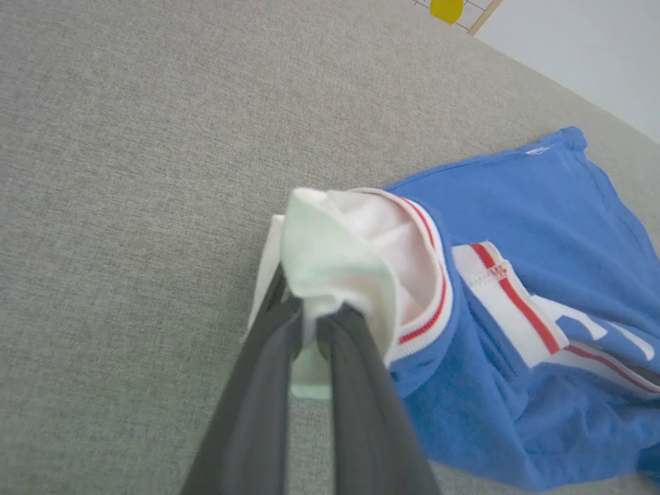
From the camera's viewpoint, the closer of the surface at (597, 290) and the surface at (317, 106) is the surface at (317, 106).
When the surface at (504, 234) and the surface at (489, 352) are compared by distance to the camera, the closer is the surface at (489, 352).
Between the surface at (597, 290) and the garment at (545, 207), the distance is 6.7 cm.
The garment at (545, 207) lies at roughly 24.9 cm from the camera.
The surface at (402, 64) is at a depth of 26.0 cm.
Looking through the camera, the surface at (385, 90) is about 23.5 cm away.
Measured from the camera, the surface at (614, 82) is 107.2 cm away.
